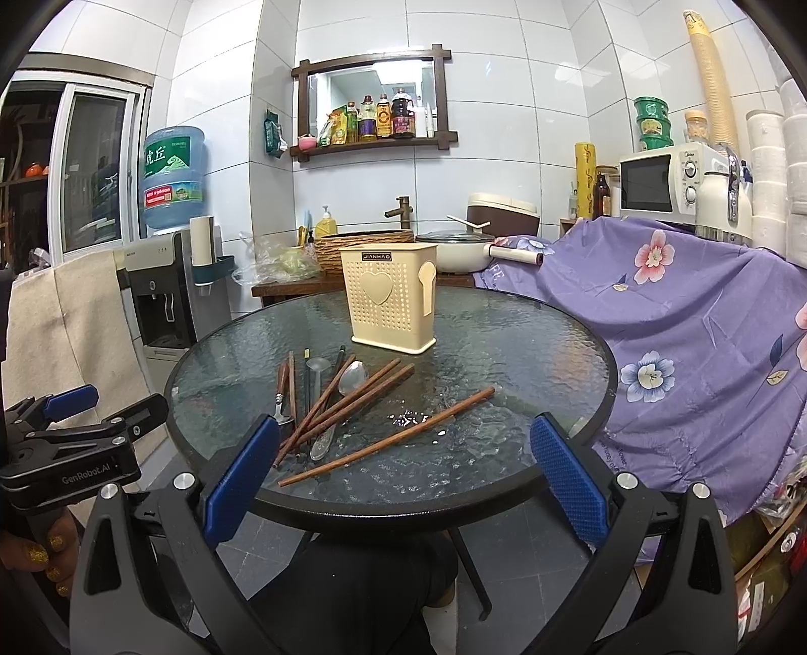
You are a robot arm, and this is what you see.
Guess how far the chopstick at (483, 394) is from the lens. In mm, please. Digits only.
336
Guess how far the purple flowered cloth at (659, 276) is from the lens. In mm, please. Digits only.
587
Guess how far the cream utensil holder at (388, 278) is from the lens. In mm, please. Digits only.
437
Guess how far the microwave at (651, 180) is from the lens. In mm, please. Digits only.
686
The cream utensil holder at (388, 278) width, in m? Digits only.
0.138
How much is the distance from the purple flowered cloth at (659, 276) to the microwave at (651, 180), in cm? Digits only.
39.1
